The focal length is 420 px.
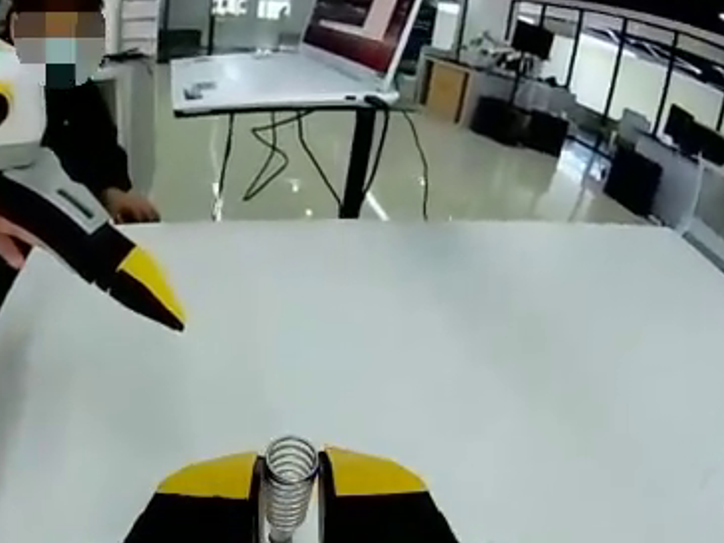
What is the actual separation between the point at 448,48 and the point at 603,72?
221.9 centimetres

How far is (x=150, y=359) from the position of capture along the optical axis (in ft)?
0.90

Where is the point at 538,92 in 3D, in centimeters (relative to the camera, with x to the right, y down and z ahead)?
(225.3, -213.7, 454.7)

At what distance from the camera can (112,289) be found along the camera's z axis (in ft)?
0.62

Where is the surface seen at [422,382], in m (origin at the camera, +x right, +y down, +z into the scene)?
(0.048, 0.084, 0.312)

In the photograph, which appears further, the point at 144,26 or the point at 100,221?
the point at 144,26

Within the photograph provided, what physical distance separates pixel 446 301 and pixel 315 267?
13.4cm

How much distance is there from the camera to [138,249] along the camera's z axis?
200mm

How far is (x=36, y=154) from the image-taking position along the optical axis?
6.42 inches

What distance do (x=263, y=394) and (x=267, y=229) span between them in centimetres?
23.4

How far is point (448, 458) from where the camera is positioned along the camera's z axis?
256 mm

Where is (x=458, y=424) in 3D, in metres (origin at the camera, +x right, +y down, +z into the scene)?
(0.072, 0.107, 0.283)

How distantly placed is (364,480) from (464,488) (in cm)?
18.3

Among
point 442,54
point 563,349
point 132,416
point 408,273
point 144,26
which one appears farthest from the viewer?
point 442,54

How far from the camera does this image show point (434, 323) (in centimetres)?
37.7

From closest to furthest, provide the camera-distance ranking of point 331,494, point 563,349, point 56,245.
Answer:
point 331,494
point 56,245
point 563,349

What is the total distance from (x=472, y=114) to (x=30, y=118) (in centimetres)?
518.1

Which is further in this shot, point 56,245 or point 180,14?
point 180,14

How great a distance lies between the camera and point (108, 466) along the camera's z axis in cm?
19.5

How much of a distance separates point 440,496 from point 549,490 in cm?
8.4

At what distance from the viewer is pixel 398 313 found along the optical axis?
0.38m

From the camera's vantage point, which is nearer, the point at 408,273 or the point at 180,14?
the point at 408,273

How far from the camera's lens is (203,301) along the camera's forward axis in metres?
0.34
